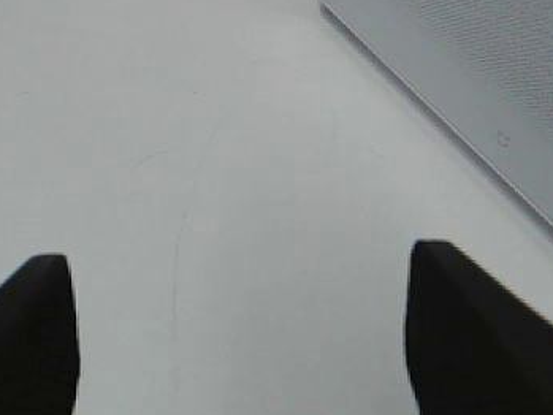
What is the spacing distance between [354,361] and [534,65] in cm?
16.2

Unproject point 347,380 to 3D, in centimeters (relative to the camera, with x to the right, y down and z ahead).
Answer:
(3.2, 7.8, 36.9)

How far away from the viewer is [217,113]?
472 millimetres

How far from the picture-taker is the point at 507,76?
389 millimetres

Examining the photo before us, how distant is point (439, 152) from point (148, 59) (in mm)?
195

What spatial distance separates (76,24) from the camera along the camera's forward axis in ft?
1.717

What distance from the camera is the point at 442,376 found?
0.109 metres

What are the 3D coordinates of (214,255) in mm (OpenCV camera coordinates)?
(-32, 25, 409)

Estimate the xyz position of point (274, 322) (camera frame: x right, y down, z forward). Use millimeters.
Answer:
(-1, 55, 387)

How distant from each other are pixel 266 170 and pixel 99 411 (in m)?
0.159

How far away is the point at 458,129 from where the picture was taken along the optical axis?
1.465 ft

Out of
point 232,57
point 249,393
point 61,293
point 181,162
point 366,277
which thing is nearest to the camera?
point 61,293

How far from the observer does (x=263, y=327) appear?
1.263 feet

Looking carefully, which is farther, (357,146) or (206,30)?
(206,30)

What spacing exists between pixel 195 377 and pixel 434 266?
275mm

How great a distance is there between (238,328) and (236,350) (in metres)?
0.011

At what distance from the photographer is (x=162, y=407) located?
1.183 feet

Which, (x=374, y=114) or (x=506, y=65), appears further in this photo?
(x=374, y=114)

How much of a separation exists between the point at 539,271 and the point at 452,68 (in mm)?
114

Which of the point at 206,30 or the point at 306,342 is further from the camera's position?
the point at 206,30

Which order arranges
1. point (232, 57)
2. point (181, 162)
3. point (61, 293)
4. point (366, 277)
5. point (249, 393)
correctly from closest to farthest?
1. point (61, 293)
2. point (249, 393)
3. point (366, 277)
4. point (181, 162)
5. point (232, 57)

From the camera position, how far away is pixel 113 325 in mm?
385

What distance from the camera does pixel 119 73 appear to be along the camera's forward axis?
1.619 feet
